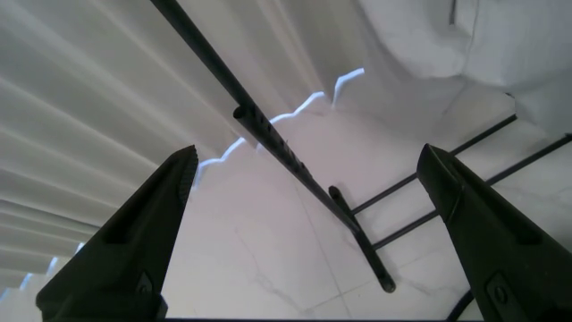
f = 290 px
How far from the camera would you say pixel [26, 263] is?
156.0 centimeters
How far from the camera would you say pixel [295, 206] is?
116.3 centimeters
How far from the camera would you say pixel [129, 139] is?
116.1 centimeters
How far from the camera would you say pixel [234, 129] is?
129.2 centimeters
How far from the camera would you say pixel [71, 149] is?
109.6 centimeters
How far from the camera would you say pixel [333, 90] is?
131.7 centimeters
